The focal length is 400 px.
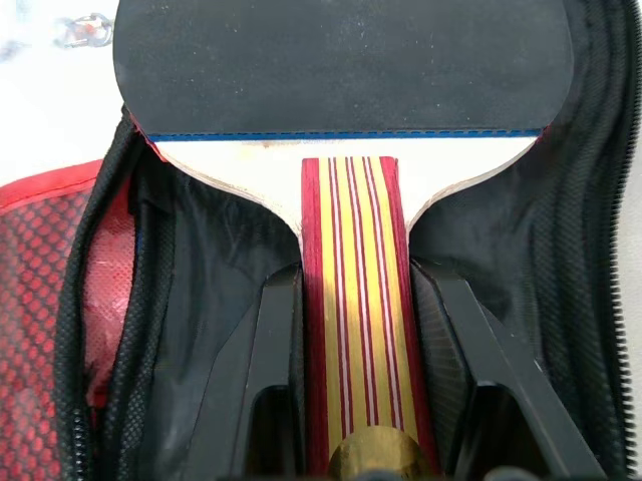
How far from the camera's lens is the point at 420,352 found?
0.080 meters

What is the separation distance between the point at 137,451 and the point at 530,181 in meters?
0.137

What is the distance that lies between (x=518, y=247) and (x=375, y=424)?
7.3cm

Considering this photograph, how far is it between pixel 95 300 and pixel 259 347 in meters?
0.070

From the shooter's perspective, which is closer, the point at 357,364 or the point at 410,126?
the point at 357,364

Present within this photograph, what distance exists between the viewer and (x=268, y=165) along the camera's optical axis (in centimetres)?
10.5

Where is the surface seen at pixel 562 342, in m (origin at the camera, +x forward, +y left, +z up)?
(0.103, -0.065, -0.027)

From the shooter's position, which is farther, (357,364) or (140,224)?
(140,224)

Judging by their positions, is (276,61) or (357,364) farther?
(276,61)

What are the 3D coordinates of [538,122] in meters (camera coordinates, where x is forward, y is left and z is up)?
(0.111, -0.063, 0.033)

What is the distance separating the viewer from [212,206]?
0.417 feet

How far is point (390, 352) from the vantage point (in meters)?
0.078

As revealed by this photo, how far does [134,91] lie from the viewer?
0.109 metres

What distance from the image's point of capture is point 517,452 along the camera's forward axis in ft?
0.185

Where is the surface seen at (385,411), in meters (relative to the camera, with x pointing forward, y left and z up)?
(0.074, -0.013, -0.032)

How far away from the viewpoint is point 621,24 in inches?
5.44

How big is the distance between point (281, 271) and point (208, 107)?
54mm

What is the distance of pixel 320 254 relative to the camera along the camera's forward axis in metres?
0.088

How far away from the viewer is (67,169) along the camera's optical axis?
127 mm

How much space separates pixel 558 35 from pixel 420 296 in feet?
0.320

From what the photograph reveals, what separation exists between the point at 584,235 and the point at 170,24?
0.136 meters
